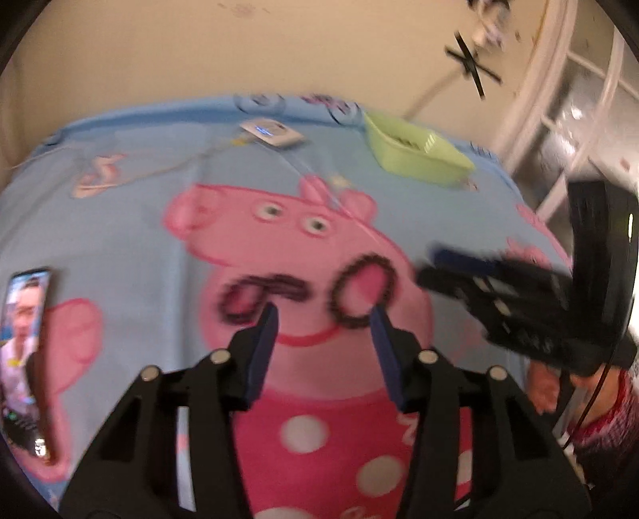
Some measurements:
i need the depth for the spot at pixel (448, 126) 0.516 m
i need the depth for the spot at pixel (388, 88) 0.415 m
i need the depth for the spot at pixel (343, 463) 0.103 m
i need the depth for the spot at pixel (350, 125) 0.420 m
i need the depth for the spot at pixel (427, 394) 0.061 m
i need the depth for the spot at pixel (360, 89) 0.408 m
